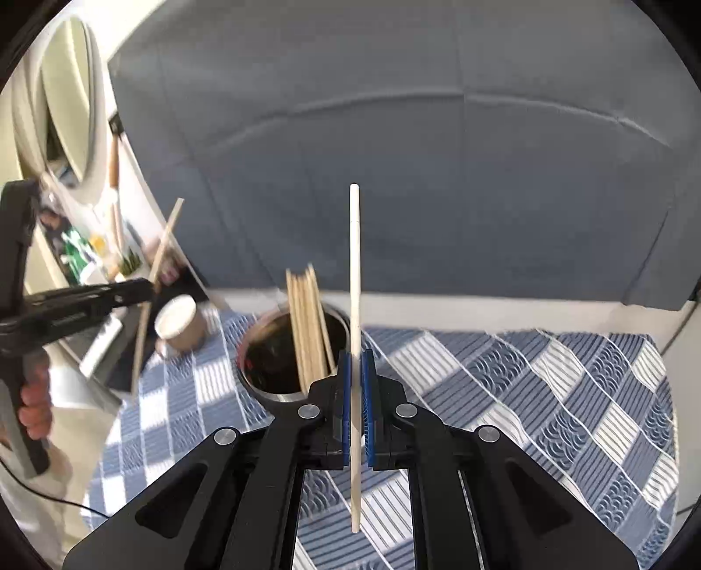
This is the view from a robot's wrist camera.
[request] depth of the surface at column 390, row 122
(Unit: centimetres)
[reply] 26.0 centimetres
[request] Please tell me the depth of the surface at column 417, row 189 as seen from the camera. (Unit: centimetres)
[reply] 31.2 centimetres
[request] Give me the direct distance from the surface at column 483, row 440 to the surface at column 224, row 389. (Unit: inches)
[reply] 16.3 inches
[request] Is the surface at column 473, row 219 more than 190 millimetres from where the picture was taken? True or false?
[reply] True
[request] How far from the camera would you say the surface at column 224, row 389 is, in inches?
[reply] 15.0 inches
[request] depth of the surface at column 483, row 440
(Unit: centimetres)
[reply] 6.4 centimetres
